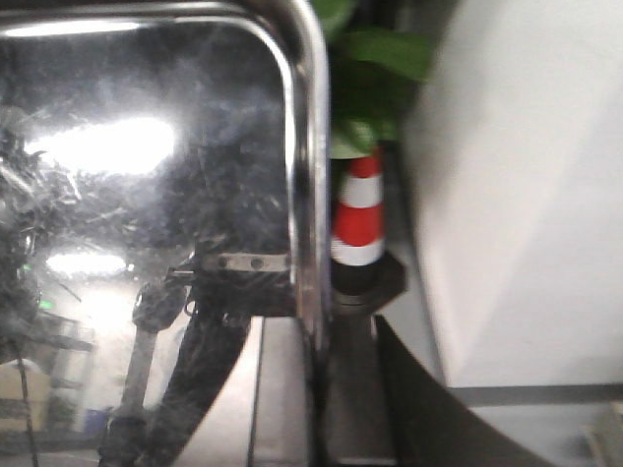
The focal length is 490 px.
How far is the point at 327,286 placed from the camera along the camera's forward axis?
0.405 feet

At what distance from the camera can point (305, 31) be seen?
0.128 meters

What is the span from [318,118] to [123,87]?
7.2 cm

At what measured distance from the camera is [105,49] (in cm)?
15.4

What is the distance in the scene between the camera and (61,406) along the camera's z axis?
0.579 feet

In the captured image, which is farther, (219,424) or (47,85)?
(47,85)

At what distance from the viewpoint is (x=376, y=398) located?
0.308 feet

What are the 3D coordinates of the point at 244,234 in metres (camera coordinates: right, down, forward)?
(-0.022, 0.000, 0.163)

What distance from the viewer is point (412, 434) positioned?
7.8cm

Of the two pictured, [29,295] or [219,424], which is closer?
[219,424]

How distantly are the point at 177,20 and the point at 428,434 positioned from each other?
0.135 metres

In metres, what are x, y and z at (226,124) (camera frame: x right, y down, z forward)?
(-0.027, -0.035, 0.156)

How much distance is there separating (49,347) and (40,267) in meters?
0.029

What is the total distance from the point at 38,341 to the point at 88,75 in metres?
0.094

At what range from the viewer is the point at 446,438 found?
76 mm

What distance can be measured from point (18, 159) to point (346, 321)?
0.125m

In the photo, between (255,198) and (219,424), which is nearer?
(219,424)

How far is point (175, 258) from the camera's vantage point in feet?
0.544

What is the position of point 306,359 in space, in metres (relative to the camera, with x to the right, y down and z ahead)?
(-0.001, 0.027, 0.105)

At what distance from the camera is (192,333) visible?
17.1 cm

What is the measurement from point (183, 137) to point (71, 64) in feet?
0.138
